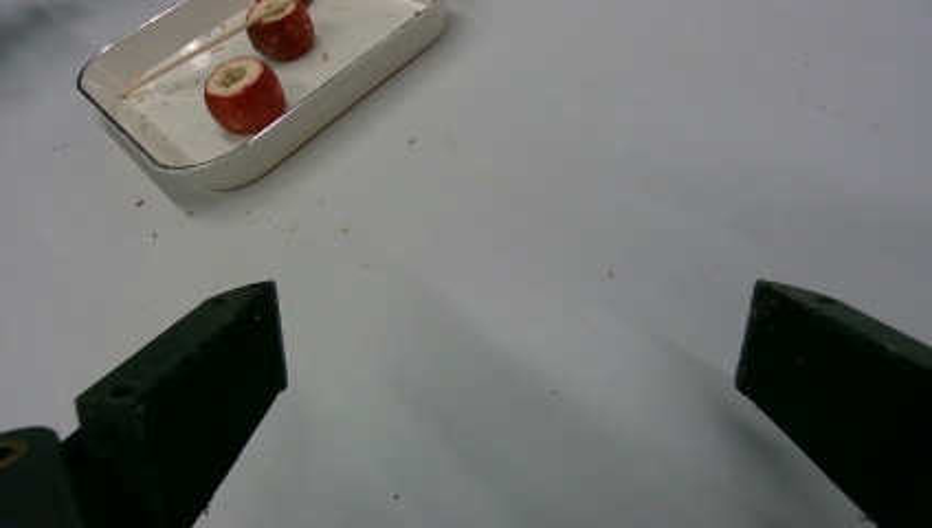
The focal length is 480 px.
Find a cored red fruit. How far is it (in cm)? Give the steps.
Position in the image: (245, 93)
Opposite edges: (218, 122), (270, 70)
Size in the image = sqrt((270 - 218)^2 + (122 - 70)^2) = 74 px
Physical size: about 2.9 cm
Distance = focal length * physical size / size in the image = 480 * 2.9 / 74 = 18.8 cm
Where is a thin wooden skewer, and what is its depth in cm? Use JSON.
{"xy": [137, 82], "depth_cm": 24.9}
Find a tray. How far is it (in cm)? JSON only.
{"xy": [146, 119], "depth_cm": 22.5}
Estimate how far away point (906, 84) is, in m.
0.144
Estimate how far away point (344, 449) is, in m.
0.118
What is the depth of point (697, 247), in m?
0.129
